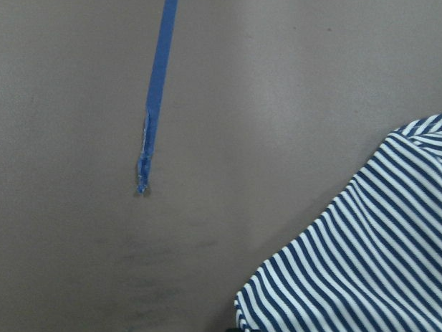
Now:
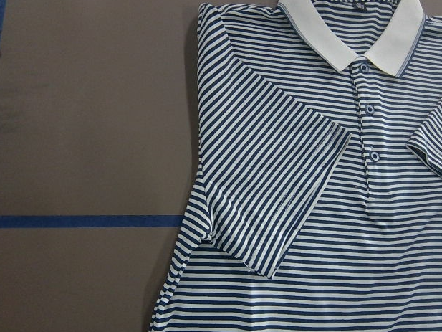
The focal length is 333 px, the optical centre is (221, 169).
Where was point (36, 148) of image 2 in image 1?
out of view
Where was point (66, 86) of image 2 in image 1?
[242, 245]
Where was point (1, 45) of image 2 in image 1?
[150, 178]
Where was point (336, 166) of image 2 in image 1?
out of view
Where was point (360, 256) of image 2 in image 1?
out of view
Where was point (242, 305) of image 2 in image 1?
out of view
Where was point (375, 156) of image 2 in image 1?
out of view
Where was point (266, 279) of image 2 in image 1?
out of view
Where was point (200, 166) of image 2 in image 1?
out of view
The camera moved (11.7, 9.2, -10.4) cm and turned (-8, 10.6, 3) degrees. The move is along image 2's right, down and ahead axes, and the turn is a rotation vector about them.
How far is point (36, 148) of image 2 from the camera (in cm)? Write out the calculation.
In image 1: out of view, so can't triangulate
Depth by eye ~ 28.3 cm
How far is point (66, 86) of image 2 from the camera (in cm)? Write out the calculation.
In image 1: (242, 245)
Lens distortion: small
Without the rotation = (242, 245) rotated by (8, -10.6, -3) degrees = (183, 198)
Parallax in x = 183 - 66 = 117 px
Pixels from centre = 183 - 221 = -38 px
Depth = (focal length * move right - pixels from centre * move ahead) / parallax = (333 * 11.7 - (-38) * (-10.4)) / 117 = (3896.1 - 395.2) / 117 = 3500.9 / 117 = 29.9 cm
